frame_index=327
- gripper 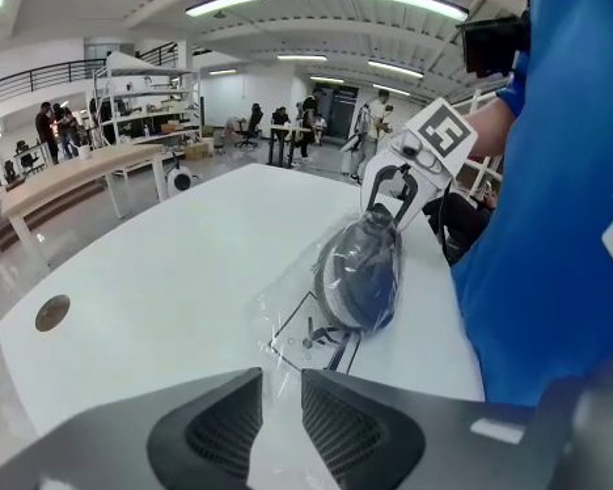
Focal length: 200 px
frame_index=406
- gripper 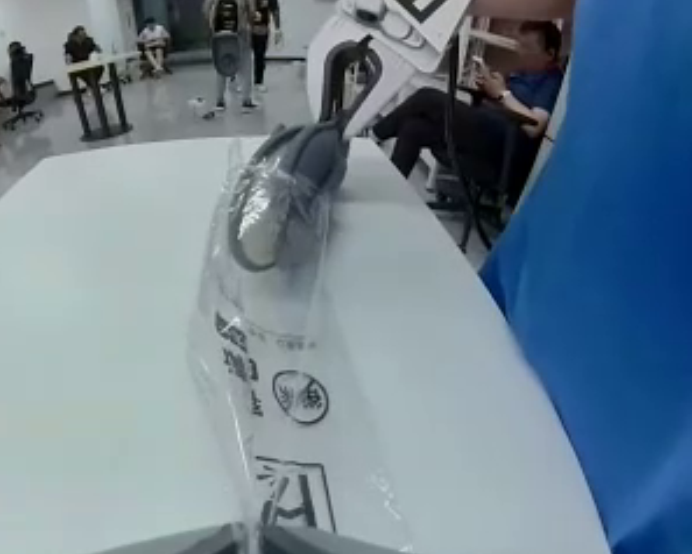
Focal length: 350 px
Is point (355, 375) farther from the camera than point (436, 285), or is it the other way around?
Point (436, 285).
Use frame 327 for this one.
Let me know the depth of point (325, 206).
~0.518 m.
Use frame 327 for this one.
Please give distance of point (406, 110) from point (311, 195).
~7.518 m.
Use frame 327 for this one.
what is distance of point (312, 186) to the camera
~0.626 m.
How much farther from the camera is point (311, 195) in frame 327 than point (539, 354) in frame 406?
0.286 m.
